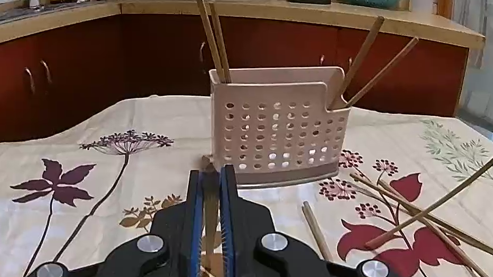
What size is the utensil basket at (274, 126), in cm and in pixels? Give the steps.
Actual span ≈ 15.8 cm
Edge pixels: (278, 67), (282, 184)
Apparent span = √((282 − 278)² + (184 − 67)²) = 117 px
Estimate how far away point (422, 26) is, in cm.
67.4
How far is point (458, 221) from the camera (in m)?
0.31
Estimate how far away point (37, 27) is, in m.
0.76
